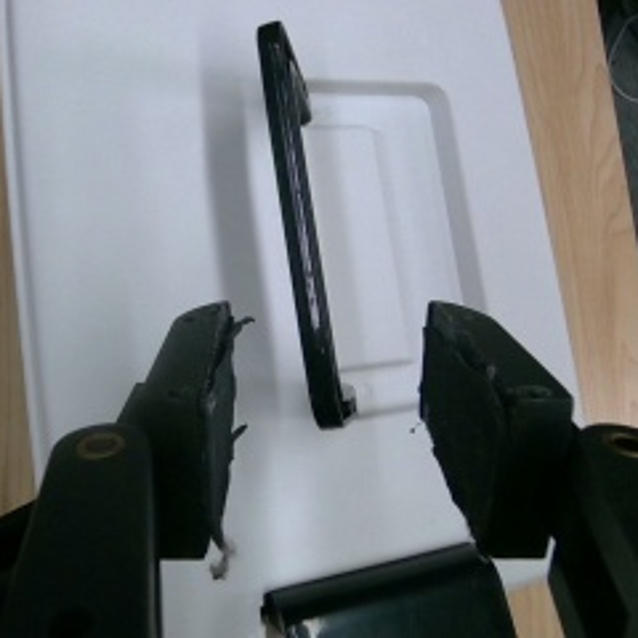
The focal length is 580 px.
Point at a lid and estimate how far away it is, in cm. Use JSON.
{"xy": [120, 160], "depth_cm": 17.1}
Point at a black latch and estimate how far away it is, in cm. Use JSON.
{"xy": [304, 240], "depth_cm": 15.2}
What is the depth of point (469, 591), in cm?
16.4
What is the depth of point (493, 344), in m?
0.085
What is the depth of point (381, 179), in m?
0.196
